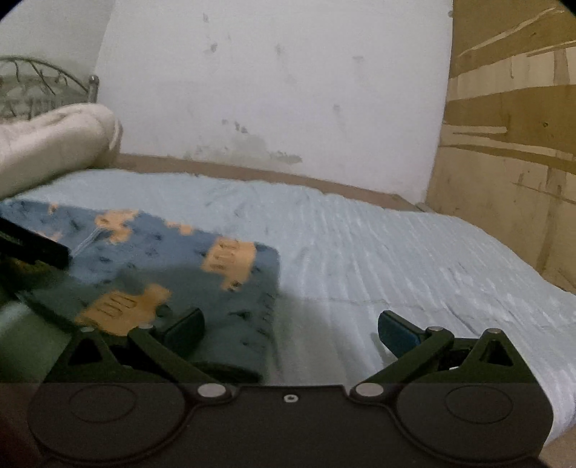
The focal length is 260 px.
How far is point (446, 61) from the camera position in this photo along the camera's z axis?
1.123 meters

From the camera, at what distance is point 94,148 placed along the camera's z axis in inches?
27.79

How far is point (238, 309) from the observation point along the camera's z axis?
17.3 cm

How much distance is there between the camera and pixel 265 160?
1.469m

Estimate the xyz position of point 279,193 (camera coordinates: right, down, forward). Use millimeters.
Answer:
(-26, -119, 584)

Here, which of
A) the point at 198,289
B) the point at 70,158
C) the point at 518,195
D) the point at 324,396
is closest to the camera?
the point at 324,396

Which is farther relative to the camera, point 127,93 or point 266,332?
point 127,93

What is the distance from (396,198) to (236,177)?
80.7 centimetres

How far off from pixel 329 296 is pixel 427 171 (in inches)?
57.85

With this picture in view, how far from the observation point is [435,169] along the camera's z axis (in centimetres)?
132.5

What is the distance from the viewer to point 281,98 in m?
1.334

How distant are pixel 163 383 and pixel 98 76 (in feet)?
7.546

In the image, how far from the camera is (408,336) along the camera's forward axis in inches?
4.01

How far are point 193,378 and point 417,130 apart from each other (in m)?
1.614

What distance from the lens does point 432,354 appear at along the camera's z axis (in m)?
0.072

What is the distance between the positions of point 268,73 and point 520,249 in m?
1.461

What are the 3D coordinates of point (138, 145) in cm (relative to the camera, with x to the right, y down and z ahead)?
(-101.9, -68.2, 149.1)

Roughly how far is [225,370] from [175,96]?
1.735 m

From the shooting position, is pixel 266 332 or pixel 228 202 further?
pixel 228 202

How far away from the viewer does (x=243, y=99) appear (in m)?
1.351

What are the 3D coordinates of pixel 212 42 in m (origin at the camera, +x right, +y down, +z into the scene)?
(-0.474, -1.237, 1.223)

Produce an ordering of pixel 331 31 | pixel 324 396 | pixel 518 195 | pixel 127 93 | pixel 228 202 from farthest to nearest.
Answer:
pixel 127 93, pixel 331 31, pixel 518 195, pixel 228 202, pixel 324 396
